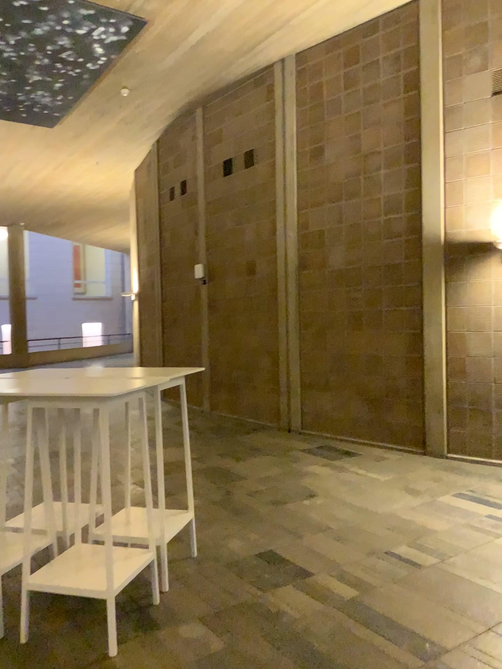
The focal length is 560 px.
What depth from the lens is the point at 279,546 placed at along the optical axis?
11.7ft

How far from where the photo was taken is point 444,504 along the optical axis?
14.0 feet

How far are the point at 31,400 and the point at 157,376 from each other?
0.65 m

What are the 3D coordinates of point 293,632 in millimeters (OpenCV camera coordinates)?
(202, 1439, 2619)

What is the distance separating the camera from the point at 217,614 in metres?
2.79

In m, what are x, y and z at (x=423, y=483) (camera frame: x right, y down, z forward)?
(1.47, 1.32, 4.70)

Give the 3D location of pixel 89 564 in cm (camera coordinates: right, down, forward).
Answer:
(-79, 116, 271)

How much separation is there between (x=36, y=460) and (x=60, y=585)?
94cm

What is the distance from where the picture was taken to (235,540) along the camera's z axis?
12.0 feet

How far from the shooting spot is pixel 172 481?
472cm

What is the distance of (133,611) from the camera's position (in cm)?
283

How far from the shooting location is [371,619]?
8.89 feet

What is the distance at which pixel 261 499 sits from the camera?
14.6ft

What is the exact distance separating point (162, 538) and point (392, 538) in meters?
1.56

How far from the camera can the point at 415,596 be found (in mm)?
2920
